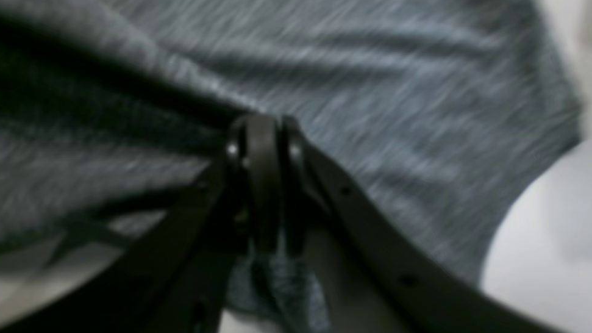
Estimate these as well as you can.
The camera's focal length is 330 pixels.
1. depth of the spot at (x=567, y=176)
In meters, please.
Around 0.243 meters.
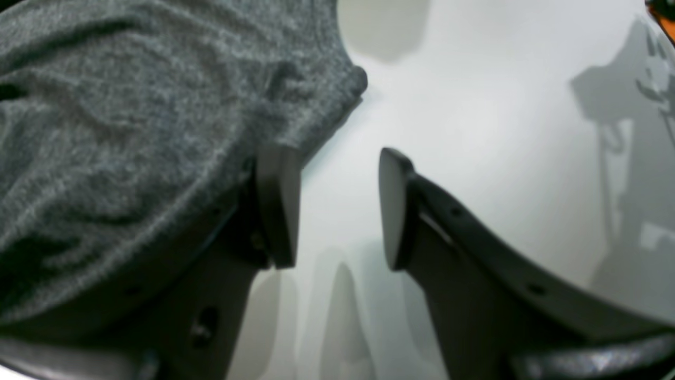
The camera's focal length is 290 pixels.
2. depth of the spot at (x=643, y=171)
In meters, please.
Around 0.200 meters.
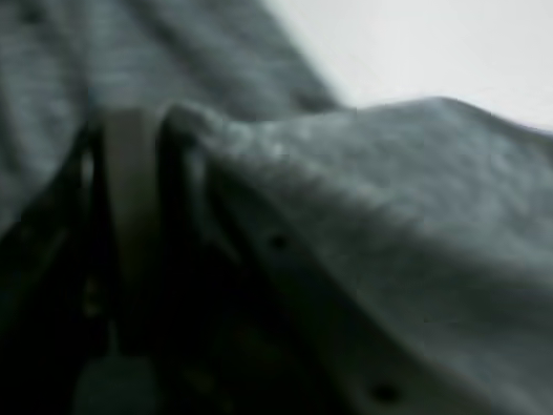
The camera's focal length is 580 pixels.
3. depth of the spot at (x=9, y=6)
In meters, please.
Around 0.265 meters.
